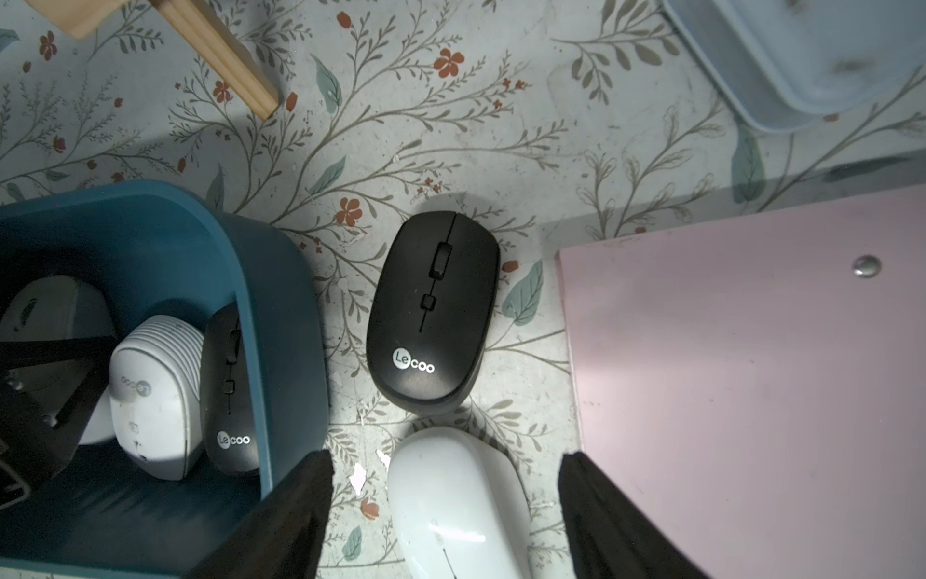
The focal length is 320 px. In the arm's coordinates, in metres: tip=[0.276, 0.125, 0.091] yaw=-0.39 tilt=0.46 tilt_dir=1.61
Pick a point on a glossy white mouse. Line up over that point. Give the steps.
Glossy white mouse: pixel (458, 505)
Spot straight below the gripper: (482, 376)
Gap right in the picture ≈ -0.007 m
Gap up in the picture ≈ -0.051 m
Picture right, in the arm's axes = (cos(yaw), sin(yaw)) = (cos(-0.39), sin(-0.39)) = (0.925, -0.380)
Picture up, in the arm's axes = (-sin(yaw), cos(yaw)) = (0.380, 0.925)
Move = gap right × picture right + gap up × picture up = -0.007 × (0.925, -0.380) + (-0.051) × (0.380, 0.925) = (-0.026, -0.045) m
Target = tip + move = (0.276, 0.125) + (-0.026, -0.045) = (0.250, 0.080) m
Distance to move = √((-0.026)² + (-0.045)²) = 0.052 m
Lined up before moving (within 0.02 m)? 0.052 ≥ 0.02, so no
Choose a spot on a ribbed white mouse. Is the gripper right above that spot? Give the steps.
Ribbed white mouse: pixel (150, 395)
Spot straight below the gripper: (482, 376)
Gap right in the picture ≈ -0.187 m
Gap up in the picture ≈ -0.015 m
Picture right, in the arm's axes = (cos(yaw), sin(yaw)) = (cos(-0.39), sin(-0.39)) = (0.925, -0.380)
Picture up, in the arm's axes = (-sin(yaw), cos(yaw)) = (0.380, 0.925)
Move = gap right × picture right + gap up × picture up = -0.187 × (0.925, -0.380) + (-0.015) × (0.380, 0.925) = (-0.179, 0.057) m
Target = tip + move = (0.276, 0.125) + (-0.179, 0.057) = (0.097, 0.182) m
Distance to move = √((-0.179)² + 0.057²) = 0.188 m
Lined up (within 0.02 m)? 0.188 ≥ 0.02, so no
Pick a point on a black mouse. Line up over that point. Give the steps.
Black mouse: pixel (229, 391)
Spot straight below the gripper: (482, 376)
Gap right in the picture ≈ -0.133 m
Gap up in the picture ≈ -0.008 m
Picture right, in the arm's axes = (cos(yaw), sin(yaw)) = (cos(-0.39), sin(-0.39)) = (0.925, -0.380)
Picture up, in the arm's axes = (-sin(yaw), cos(yaw)) = (0.380, 0.925)
Move = gap right × picture right + gap up × picture up = -0.133 × (0.925, -0.380) + (-0.008) × (0.380, 0.925) = (-0.126, 0.043) m
Target = tip + move = (0.276, 0.125) + (-0.126, 0.043) = (0.150, 0.168) m
Distance to move = √((-0.126)² + 0.043²) = 0.133 m
Lined up before moving (within 0.02 m)? 0.133 ≥ 0.02, so no
